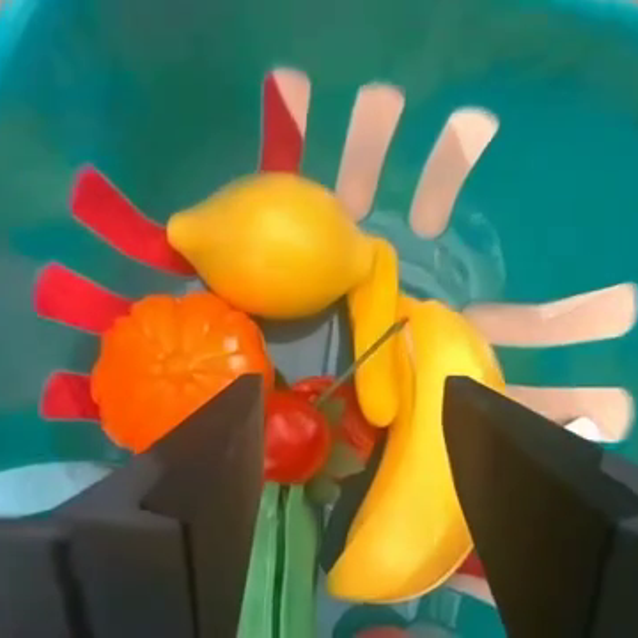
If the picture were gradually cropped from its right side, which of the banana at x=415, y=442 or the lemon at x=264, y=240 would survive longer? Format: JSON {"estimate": "the lemon"}
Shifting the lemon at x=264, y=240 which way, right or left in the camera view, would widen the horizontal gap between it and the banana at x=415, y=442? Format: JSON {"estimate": "left"}
